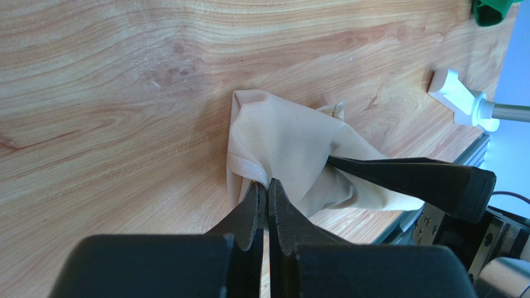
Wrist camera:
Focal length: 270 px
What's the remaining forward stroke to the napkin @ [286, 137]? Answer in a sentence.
Projected onto the approach axis, the distance from the fingertips to the napkin @ [286, 137] comes to 1.4 in.
